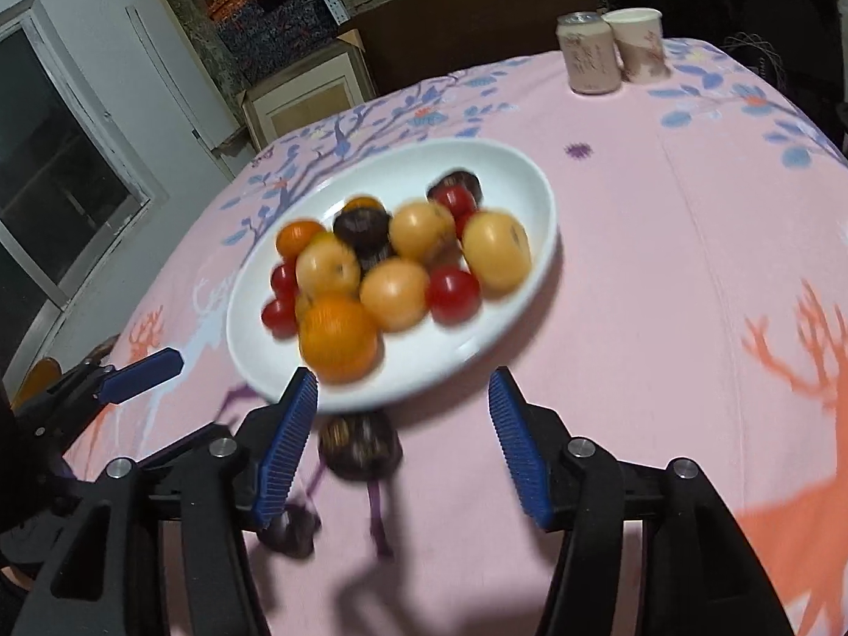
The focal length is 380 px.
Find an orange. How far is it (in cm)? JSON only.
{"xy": [339, 333], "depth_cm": 19.8}
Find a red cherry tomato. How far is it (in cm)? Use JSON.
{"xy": [454, 289], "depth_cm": 20.4}
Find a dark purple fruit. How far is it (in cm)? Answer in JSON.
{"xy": [457, 176], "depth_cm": 28.0}
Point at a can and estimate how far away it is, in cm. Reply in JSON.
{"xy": [586, 42], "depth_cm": 30.7}
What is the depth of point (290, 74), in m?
1.312
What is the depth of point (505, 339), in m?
0.204
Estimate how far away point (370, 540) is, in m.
0.154
